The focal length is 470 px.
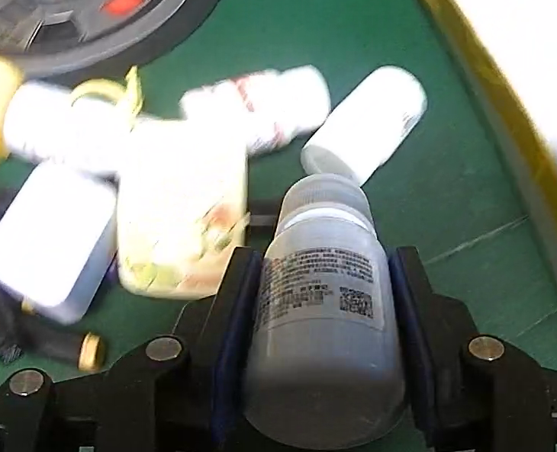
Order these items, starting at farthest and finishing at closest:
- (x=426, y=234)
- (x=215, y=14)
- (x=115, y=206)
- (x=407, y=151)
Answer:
(x=215, y=14) → (x=407, y=151) → (x=426, y=234) → (x=115, y=206)

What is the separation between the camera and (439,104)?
0.778 feet

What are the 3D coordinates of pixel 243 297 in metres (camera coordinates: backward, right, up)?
(-0.104, -0.008, -0.016)

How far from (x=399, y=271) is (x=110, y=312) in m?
0.114

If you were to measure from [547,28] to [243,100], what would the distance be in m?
0.237

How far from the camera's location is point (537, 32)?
0.268 metres

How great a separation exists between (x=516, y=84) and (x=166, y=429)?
25.9 centimetres

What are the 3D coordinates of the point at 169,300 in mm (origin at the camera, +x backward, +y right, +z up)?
(-176, -42, -29)

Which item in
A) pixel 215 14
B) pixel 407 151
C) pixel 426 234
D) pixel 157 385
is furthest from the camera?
pixel 215 14

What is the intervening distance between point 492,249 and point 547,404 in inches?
5.68

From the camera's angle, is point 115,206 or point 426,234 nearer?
point 115,206

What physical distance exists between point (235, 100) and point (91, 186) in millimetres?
66

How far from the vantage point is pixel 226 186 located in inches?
6.28

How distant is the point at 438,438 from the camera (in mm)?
73

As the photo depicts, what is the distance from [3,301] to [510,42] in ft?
1.009

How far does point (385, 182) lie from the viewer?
21.1 centimetres

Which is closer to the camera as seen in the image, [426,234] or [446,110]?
[426,234]

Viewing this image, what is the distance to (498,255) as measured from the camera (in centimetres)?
19.7

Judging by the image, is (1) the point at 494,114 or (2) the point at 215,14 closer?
(1) the point at 494,114

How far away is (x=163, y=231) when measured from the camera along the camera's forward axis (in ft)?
0.512

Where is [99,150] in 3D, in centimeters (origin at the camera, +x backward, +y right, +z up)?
(-16.7, -6.8, 2.6)

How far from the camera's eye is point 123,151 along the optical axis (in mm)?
163

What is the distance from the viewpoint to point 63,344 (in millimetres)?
150
